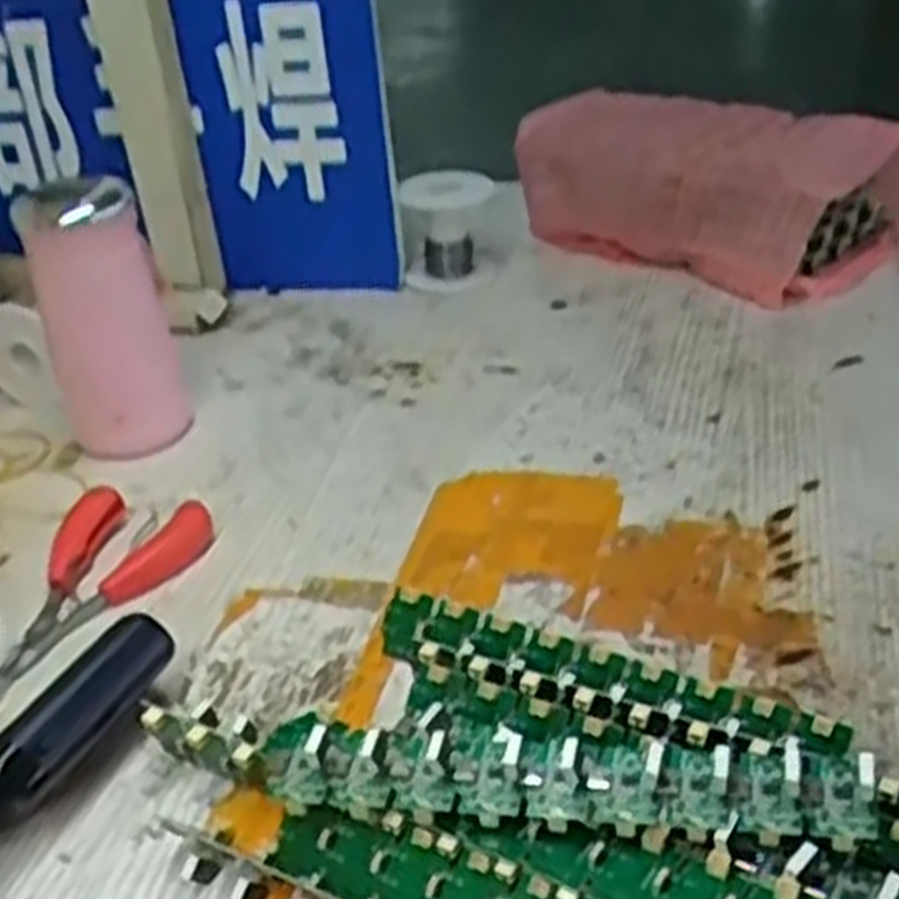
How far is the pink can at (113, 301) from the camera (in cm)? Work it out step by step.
Endpoints: (63, 178), (138, 457)
Actual size ≈ 15.6 cm
Apparent size = sqrt((138 - 63)^2 + (457 - 178)^2) = 289 px
Focal length ≈ 1270 px
Distance from the camera = focal length * actual size / apparent size = 1270 * 15.6 / 289 = 68.6 cm
